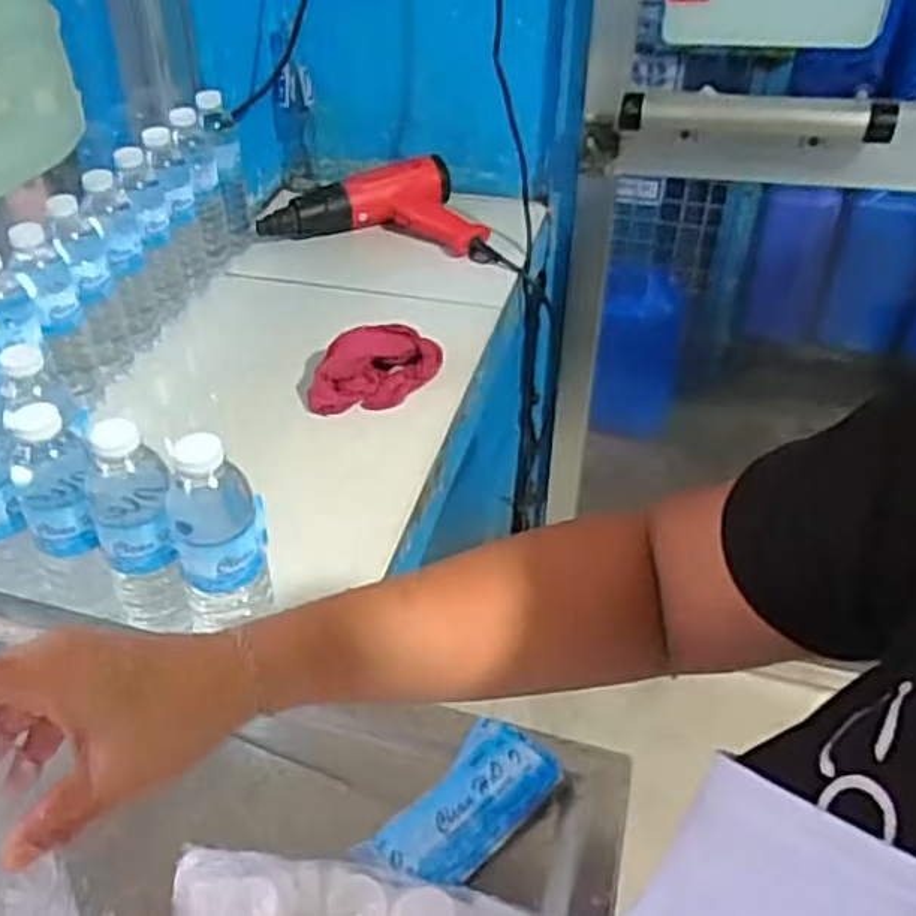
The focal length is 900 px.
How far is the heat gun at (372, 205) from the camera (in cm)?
120.1
